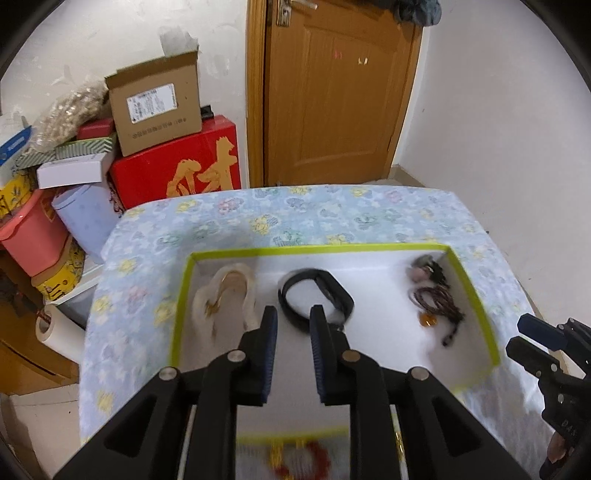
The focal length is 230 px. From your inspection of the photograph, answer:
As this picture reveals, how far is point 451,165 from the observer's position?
3.122ft

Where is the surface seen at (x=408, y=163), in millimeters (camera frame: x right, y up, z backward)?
(743, 575, -1234)

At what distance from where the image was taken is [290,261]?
8.32 inches

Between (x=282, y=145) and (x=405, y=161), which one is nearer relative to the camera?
(x=282, y=145)

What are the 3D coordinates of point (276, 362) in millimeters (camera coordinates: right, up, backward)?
(-13, -86, -165)

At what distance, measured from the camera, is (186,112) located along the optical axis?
481 millimetres

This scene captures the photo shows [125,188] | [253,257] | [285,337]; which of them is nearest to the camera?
[285,337]

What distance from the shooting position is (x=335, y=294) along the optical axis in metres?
0.191

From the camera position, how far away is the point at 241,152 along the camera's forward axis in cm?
82.0

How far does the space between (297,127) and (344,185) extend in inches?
24.79

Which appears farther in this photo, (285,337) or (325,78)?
(325,78)

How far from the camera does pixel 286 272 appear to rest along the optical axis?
8.57 inches

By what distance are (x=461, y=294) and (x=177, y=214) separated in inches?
14.24

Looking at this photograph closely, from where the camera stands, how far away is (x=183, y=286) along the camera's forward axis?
17.0cm

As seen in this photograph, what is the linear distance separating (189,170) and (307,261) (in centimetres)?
56.7

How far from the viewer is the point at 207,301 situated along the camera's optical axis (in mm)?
160

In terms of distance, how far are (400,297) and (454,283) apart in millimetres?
74
